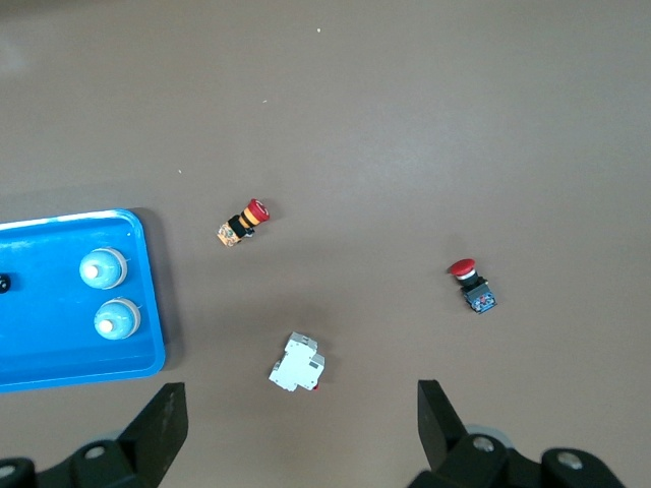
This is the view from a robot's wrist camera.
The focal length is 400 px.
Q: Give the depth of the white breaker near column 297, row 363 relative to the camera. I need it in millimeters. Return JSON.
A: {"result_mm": 593}
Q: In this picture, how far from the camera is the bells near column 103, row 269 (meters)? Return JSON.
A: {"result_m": 0.58}
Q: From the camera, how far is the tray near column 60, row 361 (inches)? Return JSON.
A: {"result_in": 25}
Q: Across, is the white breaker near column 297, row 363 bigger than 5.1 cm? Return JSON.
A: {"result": true}
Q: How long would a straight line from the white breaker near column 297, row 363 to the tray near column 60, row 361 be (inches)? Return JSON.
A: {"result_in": 16}
